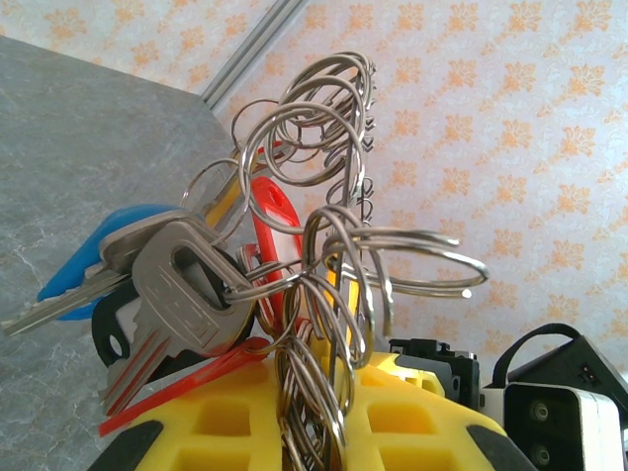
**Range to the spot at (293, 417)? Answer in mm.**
About 73 millimetres.

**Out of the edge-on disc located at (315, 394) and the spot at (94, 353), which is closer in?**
The edge-on disc located at (315, 394).

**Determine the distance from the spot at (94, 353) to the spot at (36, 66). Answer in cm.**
About 40.3 centimetres.

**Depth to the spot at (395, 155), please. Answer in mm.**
About 745 millimetres.

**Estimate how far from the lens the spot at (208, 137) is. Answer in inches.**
About 28.9 inches.

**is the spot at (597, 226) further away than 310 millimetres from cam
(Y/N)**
Y.

